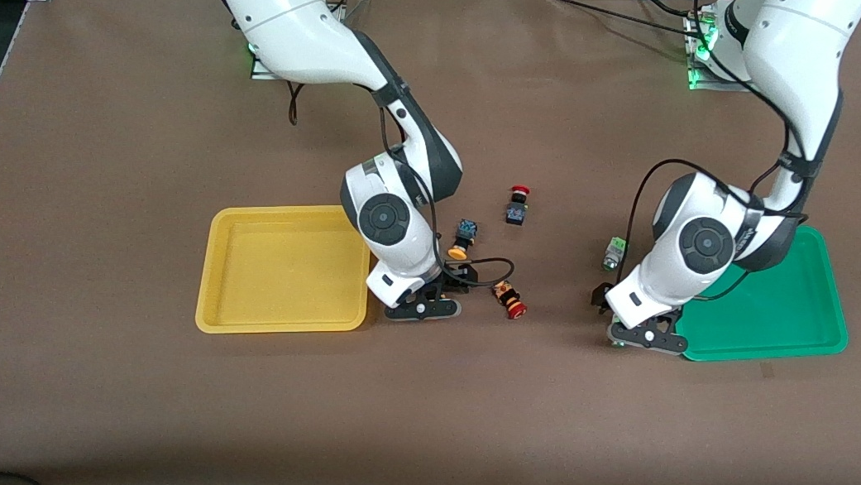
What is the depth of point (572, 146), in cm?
119.6
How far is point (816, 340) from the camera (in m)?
1.058
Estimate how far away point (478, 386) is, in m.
1.030
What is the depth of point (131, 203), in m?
1.153
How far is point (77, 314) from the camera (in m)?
1.077
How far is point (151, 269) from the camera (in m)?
1.105
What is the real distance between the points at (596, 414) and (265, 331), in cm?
65.9
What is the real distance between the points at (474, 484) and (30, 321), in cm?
93.9
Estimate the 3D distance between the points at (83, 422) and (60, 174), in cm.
54.9
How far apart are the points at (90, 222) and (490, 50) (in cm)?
94.7
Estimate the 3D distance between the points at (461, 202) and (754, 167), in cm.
64.5
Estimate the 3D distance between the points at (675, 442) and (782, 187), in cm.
52.0
